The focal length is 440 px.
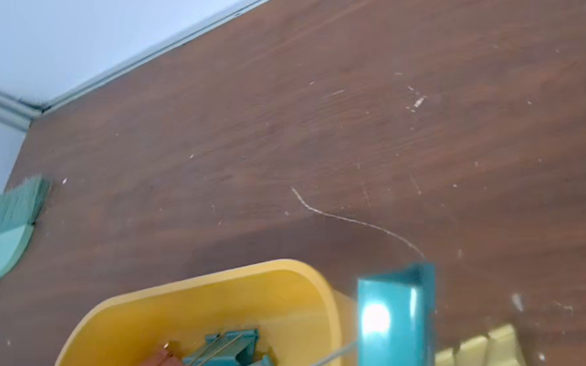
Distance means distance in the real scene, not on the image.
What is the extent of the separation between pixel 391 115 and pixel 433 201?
0.08m

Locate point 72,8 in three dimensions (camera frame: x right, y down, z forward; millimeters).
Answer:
(-254, -199, 614)

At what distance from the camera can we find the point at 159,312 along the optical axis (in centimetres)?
36.1

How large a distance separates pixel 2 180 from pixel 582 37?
2.802 feet

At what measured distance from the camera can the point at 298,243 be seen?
0.36 metres

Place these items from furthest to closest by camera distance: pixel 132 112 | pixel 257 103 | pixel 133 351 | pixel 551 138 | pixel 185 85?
pixel 132 112
pixel 185 85
pixel 257 103
pixel 133 351
pixel 551 138

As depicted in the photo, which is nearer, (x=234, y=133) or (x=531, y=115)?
(x=531, y=115)

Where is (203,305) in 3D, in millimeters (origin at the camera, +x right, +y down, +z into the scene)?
(-55, 78, 336)

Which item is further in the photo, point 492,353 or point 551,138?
point 551,138

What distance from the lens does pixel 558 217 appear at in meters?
0.23

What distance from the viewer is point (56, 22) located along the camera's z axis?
2.101 ft

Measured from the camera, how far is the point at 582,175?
9.01 inches

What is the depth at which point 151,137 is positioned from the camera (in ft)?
1.87

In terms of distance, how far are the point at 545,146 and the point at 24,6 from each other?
0.63m

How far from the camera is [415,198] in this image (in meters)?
0.30

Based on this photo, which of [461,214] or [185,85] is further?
[185,85]

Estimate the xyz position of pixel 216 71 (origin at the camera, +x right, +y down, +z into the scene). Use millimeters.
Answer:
(-80, -121, 541)

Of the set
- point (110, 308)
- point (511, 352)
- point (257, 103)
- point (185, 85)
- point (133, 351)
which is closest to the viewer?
point (511, 352)

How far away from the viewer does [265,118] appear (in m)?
0.45

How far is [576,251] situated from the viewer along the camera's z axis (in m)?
0.22

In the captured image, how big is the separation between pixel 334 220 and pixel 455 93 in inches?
5.07

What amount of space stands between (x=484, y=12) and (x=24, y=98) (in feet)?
2.35

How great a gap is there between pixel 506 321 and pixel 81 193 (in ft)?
1.76
